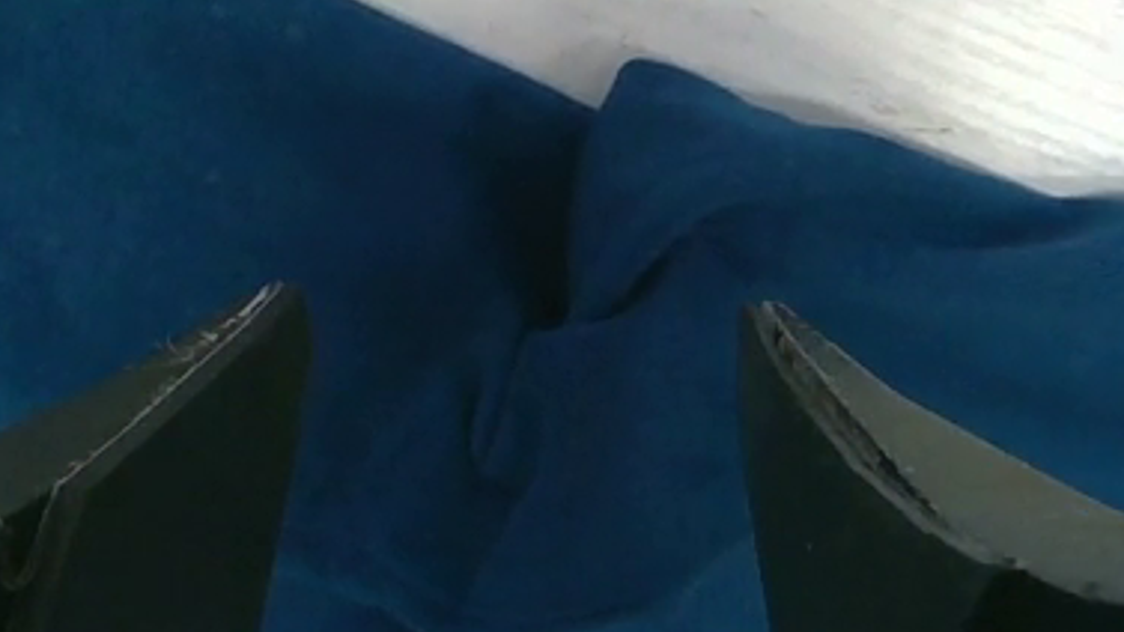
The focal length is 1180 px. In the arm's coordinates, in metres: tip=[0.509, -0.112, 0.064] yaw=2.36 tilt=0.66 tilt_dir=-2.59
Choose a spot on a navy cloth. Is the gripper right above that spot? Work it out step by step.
Navy cloth: pixel (10, 123)
Going straight down, the gripper lands at: (477, 224)
Gap right in the picture: about -0.071 m
Gap up in the picture: about 0.019 m
Picture right, in the arm's axes = (cos(yaw), sin(yaw)) = (cos(2.36), sin(2.36)) = (-0.710, 0.704)
Picture up, in the arm's axes = (-sin(yaw), cos(yaw)) = (-0.704, -0.710)
Move = gap right * picture right + gap up * picture up = -0.071 * (-0.710, 0.704) + 0.019 * (-0.704, -0.710) = (0.037, -0.063) m
Target = tip + move = (0.509, -0.112) + (0.037, -0.063) = (0.546, -0.175) m
Distance to move = sqrt(0.037^2 + (-0.063)^2) = 0.073 m
Lined up (within 0.02 m)? 0.073 >= 0.02, so no
